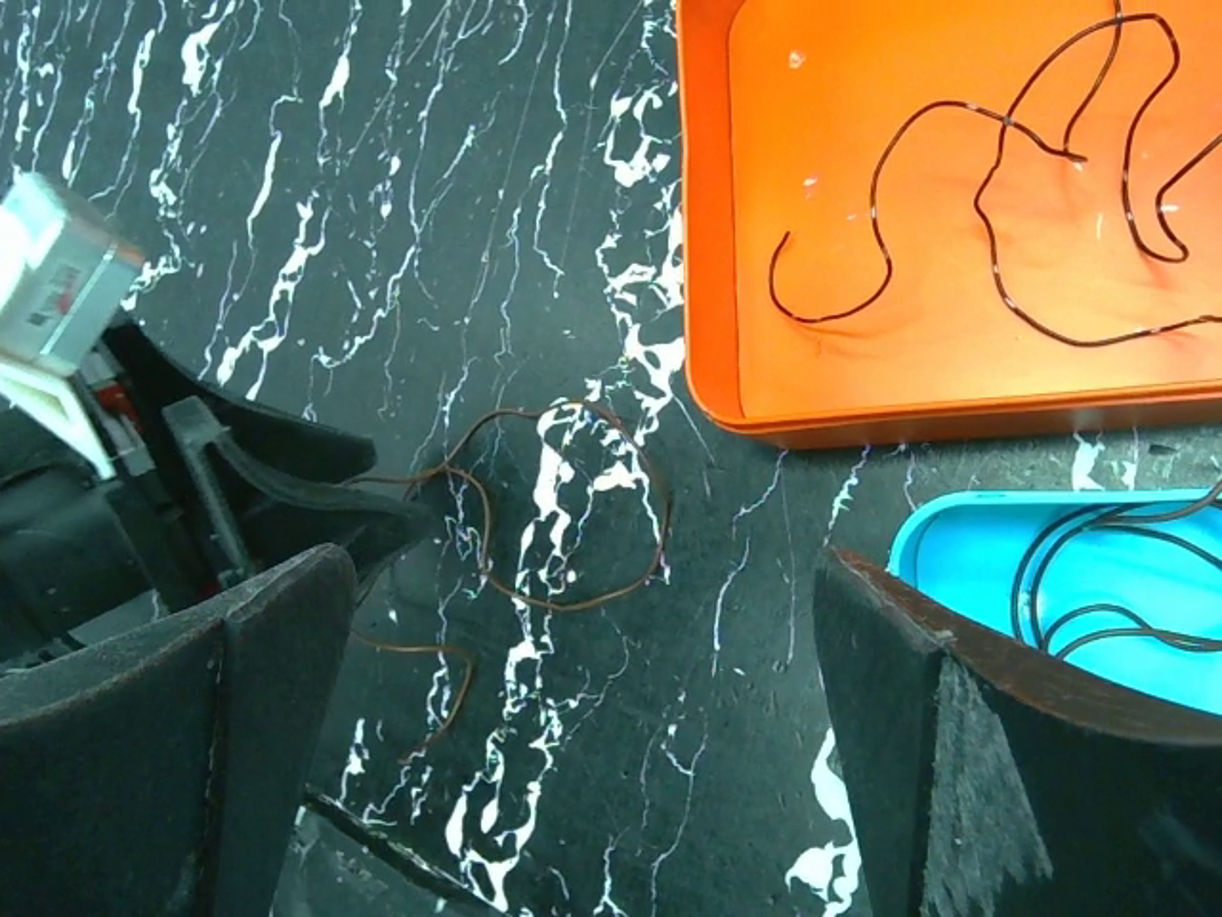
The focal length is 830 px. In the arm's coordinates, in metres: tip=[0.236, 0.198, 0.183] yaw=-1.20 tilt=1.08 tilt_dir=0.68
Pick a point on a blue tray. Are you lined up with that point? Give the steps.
Blue tray: pixel (965, 539)
Where the gripper would land if lowered vertically: (820, 566)
Error right in the image ≈ 0.049 m
Error up in the image ≈ 0.009 m
Image right, in the arm's axes = (cos(yaw), sin(yaw)) = (cos(-1.20), sin(-1.20)) = (0.362, -0.932)
Image up, in the arm's axes = (-sin(yaw), cos(yaw)) = (0.932, 0.362)
Move = error right × image right + error up × image up = 0.049 × (0.362, -0.932) + 0.009 × (0.932, 0.362) = (0.026, -0.042) m
New position = tip + move = (0.236, 0.198) + (0.026, -0.042) = (0.262, 0.156) m
Length of the move = √(0.026² + (-0.042)²) = 0.049 m
Lined up (within 0.02 m)? 0.049 ≥ 0.02, so no
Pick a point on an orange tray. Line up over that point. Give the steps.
Orange tray: pixel (806, 75)
Where the gripper would land if lowered vertically: (820, 566)
Error right in the image ≈ 0.004 m
Error up in the image ≈ 0.183 m
Image right, in the arm's axes = (cos(yaw), sin(yaw)) = (cos(-1.20), sin(-1.20)) = (0.362, -0.932)
Image up, in the arm's axes = (-sin(yaw), cos(yaw)) = (0.932, 0.362)
Move = error right × image right + error up × image up = 0.004 × (0.362, -0.932) + 0.183 × (0.932, 0.362) = (0.172, 0.063) m
New position = tip + move = (0.236, 0.198) + (0.172, 0.063) = (0.408, 0.261) m
Length of the move = √(0.172² + 0.063²) = 0.183 m
Lined up before moving (within 0.02 m)? 0.183 ≥ 0.02, so no
